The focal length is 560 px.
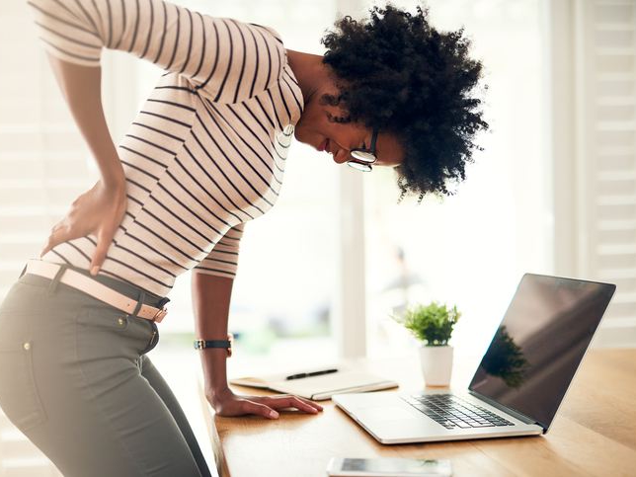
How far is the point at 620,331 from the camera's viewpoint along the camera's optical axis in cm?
239

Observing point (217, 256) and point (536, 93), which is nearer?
point (217, 256)

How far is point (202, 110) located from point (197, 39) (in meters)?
0.12

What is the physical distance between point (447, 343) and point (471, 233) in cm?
163

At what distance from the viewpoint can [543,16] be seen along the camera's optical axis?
2401 mm

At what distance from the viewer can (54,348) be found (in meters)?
0.76

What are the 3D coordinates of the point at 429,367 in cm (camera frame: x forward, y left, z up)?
(120, -24, -28)

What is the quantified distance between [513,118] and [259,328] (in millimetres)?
2499

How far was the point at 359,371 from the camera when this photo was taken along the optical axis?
1.30 metres

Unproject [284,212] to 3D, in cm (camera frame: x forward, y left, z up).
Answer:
(335, 20, 15)

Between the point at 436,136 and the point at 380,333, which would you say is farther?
the point at 380,333

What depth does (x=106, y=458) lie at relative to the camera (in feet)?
2.56

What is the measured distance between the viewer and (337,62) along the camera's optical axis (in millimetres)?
1010

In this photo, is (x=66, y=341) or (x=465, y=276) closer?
(x=66, y=341)

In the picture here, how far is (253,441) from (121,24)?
615 mm

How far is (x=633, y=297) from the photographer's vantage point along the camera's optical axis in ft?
7.85

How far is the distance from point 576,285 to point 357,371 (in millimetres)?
532

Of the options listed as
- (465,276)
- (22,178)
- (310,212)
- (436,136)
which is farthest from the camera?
(310,212)

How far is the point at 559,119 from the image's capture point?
2.39m

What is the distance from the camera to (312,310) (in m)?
4.68

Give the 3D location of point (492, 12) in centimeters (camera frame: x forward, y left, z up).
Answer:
(254, -78, 102)

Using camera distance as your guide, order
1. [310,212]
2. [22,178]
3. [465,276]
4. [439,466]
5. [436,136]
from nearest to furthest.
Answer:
[439,466]
[436,136]
[22,178]
[465,276]
[310,212]

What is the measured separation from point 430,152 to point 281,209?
7.51 feet
